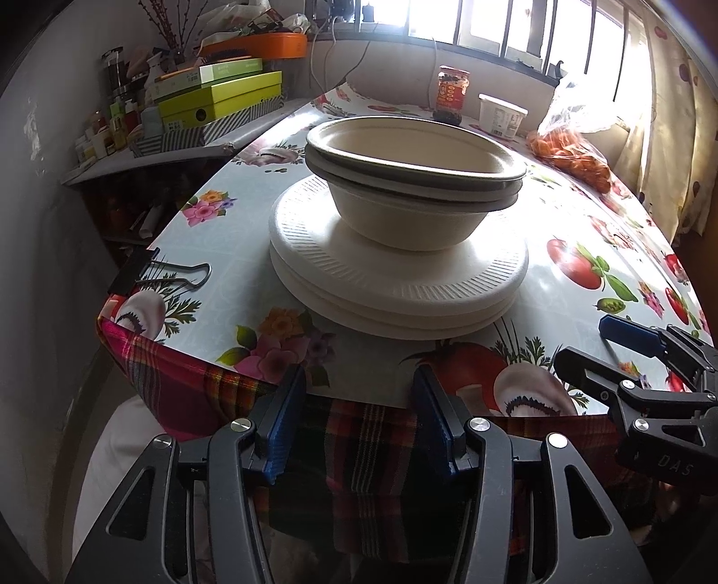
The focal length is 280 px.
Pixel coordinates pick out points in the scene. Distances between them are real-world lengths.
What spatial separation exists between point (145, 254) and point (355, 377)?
198 millimetres

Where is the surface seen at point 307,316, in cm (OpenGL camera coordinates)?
(-2.7, -0.8, -14.9)

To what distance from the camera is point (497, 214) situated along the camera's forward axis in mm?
184

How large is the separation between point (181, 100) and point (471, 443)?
23.61 inches

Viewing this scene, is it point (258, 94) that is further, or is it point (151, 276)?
point (258, 94)

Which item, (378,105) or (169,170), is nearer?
(378,105)

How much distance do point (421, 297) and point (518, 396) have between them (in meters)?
0.074

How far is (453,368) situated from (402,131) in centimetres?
17.5

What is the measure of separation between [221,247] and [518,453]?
0.210 meters

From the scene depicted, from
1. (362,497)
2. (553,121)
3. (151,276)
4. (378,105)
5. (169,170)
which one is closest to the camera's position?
(362,497)

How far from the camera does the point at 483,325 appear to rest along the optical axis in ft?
0.435

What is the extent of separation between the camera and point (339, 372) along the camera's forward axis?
0.128 meters

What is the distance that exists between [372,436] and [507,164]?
6.73 inches

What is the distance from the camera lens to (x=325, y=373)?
0.128m

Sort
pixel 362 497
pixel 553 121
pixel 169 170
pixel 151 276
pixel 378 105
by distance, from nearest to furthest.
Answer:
pixel 362 497
pixel 151 276
pixel 553 121
pixel 378 105
pixel 169 170

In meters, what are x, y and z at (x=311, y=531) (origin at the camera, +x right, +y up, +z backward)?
(-0.026, -0.129, -0.114)

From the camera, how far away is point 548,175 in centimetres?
35.4

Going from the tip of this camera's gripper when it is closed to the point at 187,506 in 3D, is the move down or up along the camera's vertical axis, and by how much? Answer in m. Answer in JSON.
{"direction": "down", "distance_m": 0.027}

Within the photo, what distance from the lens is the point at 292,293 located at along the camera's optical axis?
145mm

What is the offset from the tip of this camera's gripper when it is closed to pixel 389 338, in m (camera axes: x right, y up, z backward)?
(0.017, 0.016, -0.011)

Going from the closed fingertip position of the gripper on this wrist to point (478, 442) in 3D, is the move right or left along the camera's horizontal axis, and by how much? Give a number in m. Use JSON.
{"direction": "right", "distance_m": 0.036}

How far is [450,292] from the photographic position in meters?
0.128

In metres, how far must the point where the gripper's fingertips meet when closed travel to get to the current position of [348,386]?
0.009

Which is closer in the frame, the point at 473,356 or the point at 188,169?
the point at 473,356

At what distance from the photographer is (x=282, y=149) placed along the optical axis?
0.312 m

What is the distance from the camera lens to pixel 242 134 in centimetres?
39.0

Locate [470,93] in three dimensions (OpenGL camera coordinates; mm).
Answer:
(318, 585, -565)
